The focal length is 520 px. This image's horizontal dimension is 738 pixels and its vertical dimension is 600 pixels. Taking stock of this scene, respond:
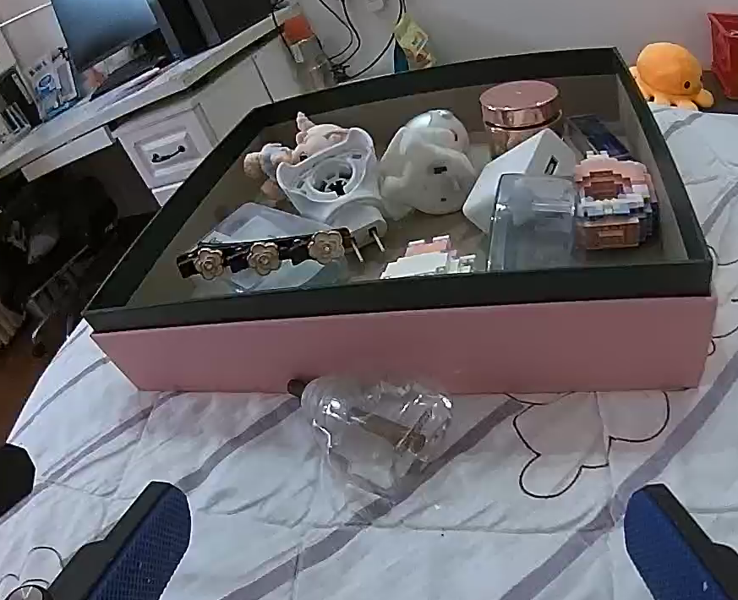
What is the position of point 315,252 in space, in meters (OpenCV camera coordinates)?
(-0.024, -0.022, 0.235)

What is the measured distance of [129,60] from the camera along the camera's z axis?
1.575 metres

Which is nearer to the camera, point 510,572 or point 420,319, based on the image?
point 510,572

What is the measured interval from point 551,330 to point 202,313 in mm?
139

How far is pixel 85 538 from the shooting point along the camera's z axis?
20.4 centimetres

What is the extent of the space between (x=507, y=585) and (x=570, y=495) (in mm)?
37

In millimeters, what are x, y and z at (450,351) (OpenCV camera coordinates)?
(29, 18, 187)

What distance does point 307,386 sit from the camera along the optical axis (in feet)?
0.687

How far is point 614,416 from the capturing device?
172 mm

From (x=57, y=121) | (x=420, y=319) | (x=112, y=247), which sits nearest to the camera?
(x=420, y=319)

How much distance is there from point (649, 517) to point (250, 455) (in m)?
0.168

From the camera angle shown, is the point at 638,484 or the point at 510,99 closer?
the point at 638,484

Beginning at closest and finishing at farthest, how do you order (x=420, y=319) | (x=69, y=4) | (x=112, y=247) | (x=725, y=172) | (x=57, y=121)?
(x=420, y=319), (x=725, y=172), (x=69, y=4), (x=57, y=121), (x=112, y=247)

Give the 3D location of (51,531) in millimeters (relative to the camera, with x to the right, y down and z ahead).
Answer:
(-165, 113, 211)

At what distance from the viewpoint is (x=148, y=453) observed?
0.234 metres

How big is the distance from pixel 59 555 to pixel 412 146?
27.6cm

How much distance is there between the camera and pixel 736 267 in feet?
0.650

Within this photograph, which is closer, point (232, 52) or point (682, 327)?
point (682, 327)

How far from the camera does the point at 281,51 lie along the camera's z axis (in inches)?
51.19

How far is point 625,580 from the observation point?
127 millimetres

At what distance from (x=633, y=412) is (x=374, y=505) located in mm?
101

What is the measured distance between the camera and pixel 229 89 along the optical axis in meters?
1.146

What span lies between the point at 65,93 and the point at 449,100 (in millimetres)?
2114
